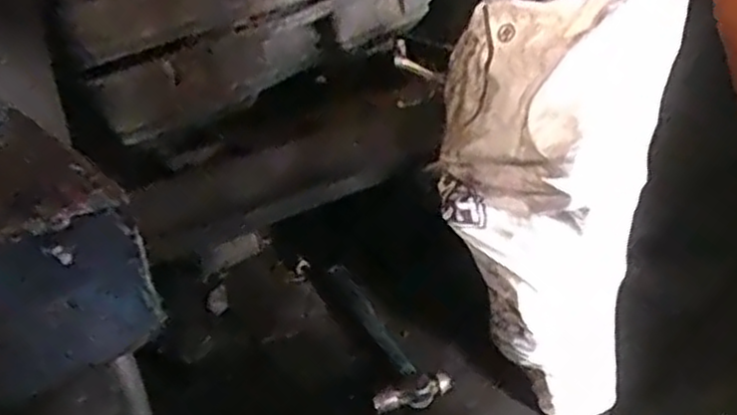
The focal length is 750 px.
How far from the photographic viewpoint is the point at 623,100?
2.652 feet

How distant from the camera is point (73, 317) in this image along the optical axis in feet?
0.942

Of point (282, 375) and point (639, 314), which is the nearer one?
point (639, 314)

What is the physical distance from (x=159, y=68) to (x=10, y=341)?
0.610m

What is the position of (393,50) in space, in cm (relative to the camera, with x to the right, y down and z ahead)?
(4.5, -25.7, 127.6)

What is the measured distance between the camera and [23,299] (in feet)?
0.895

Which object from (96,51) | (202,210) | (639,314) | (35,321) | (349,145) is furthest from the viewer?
(349,145)

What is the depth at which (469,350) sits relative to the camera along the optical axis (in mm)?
1127

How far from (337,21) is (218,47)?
0.203 meters

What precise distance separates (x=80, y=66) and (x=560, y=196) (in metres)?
0.518

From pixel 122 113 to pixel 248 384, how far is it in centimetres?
48.4

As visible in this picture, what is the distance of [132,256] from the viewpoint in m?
0.296

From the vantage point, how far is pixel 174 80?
2.838ft

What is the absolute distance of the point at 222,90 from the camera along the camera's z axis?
3.066ft

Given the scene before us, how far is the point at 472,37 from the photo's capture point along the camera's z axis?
3.127ft

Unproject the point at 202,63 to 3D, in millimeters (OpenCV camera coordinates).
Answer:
(-185, -160, 887)

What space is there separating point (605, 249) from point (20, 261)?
2.685 feet

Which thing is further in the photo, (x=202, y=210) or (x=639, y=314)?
(x=202, y=210)

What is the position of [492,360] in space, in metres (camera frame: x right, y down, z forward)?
(0.190, 0.235, 1.122)

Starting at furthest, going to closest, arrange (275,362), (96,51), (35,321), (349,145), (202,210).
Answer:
(275,362) → (349,145) → (202,210) → (96,51) → (35,321)

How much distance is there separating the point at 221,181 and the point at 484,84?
34.3 centimetres

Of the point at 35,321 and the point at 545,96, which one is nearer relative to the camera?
the point at 35,321

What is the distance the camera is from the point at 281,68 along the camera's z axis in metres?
1.019
